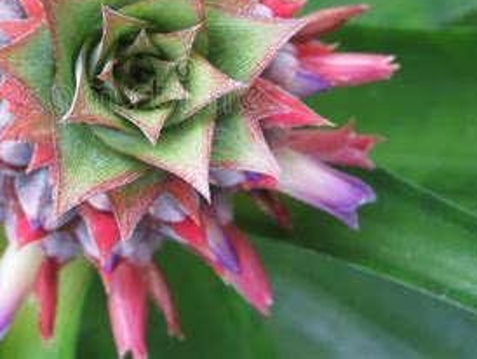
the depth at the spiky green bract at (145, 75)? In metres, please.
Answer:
0.173 m
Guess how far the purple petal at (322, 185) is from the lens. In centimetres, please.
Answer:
20.6 cm
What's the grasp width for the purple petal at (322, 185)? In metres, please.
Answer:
0.006 m
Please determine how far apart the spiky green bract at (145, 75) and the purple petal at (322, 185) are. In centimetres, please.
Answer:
4.5 cm
